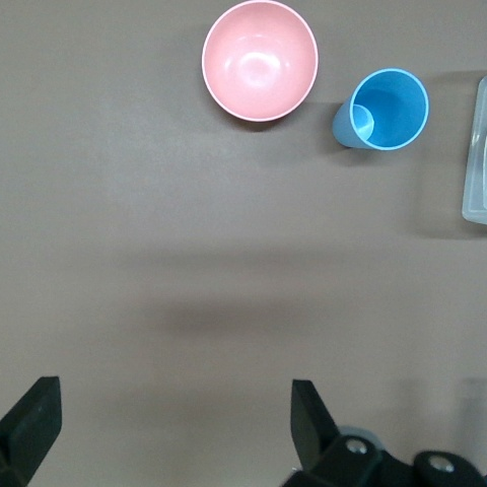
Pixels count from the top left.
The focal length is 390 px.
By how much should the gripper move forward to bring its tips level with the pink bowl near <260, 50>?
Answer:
35.2cm
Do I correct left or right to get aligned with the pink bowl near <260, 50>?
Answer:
right
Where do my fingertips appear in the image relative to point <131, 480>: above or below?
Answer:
above
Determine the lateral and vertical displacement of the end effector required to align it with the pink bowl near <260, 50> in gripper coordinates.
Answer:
8.2cm to the right, 26.2cm up
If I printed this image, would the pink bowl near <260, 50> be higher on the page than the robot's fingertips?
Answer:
yes
